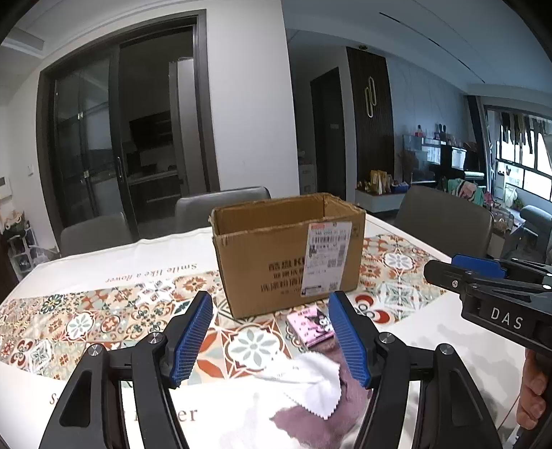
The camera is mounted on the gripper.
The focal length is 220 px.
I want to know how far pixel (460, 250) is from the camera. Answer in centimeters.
43.5
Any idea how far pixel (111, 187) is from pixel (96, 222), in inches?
36.8
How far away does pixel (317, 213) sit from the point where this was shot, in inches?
18.1
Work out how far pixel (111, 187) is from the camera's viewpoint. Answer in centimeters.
134.8
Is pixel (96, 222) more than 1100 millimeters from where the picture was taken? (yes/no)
No.
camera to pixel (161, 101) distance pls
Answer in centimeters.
274.1
